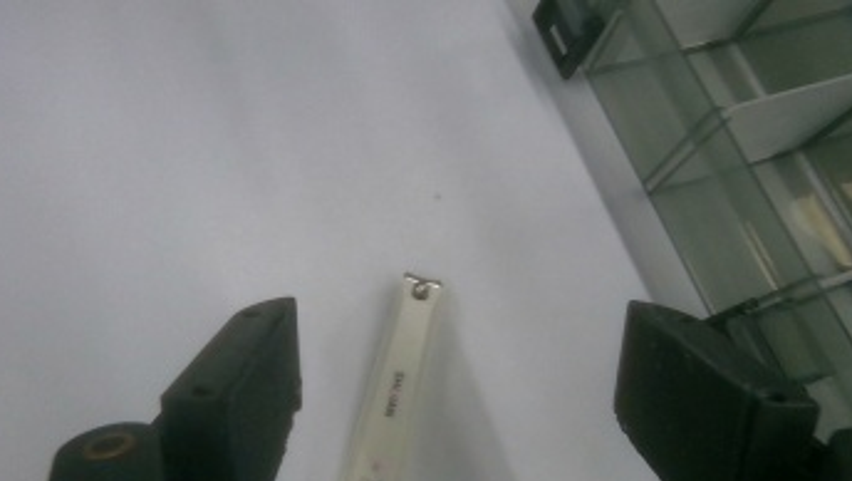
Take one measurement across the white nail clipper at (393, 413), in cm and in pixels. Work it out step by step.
True span ≈ 1.3 cm
Opposite edges: (362, 407), (413, 418)
Apparent span = √((413 - 362)² + (418 - 407)²) = 52 px
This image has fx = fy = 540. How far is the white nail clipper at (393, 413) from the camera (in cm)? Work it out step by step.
Distance from the camera = focal length × true span / apparent span = 540 × 1.3 / 52 = 13.5 cm
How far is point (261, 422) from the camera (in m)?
0.079
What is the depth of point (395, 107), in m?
0.175
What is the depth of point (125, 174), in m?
0.158
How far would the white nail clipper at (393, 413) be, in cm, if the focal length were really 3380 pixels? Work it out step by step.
Distance from the camera = focal length × true span / apparent span = 3380 × 1.3 / 52 = 84.5 cm
